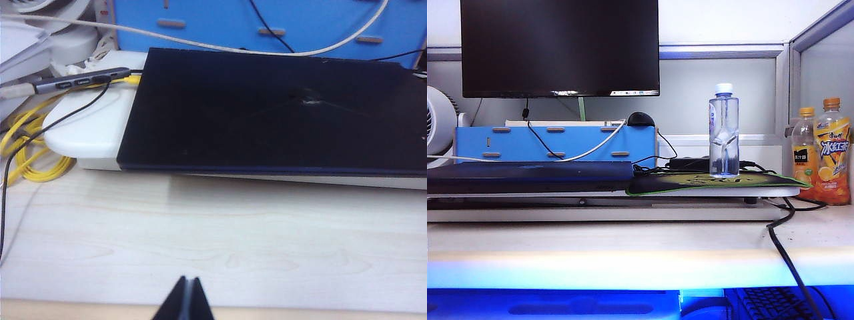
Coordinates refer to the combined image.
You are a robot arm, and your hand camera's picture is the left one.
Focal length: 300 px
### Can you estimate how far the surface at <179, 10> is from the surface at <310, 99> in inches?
Around 10 inches.

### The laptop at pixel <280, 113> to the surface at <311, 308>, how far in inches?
Around 7 inches.

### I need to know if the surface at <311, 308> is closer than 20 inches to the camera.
Yes.

